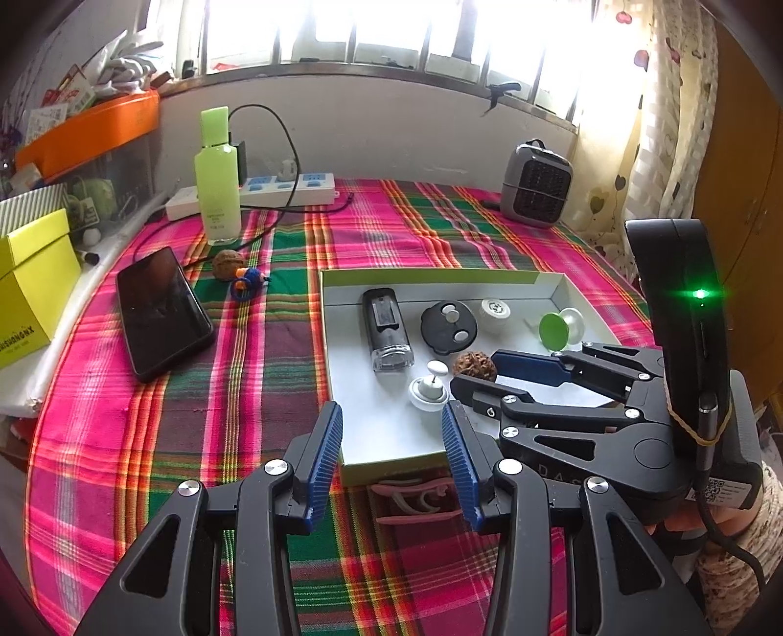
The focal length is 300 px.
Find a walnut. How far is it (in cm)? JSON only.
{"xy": [472, 364], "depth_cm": 18.7}
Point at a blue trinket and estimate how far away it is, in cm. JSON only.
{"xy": [247, 283], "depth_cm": 22.8}
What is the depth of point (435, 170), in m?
0.57
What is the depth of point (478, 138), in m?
0.53
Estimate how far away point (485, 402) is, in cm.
15.0
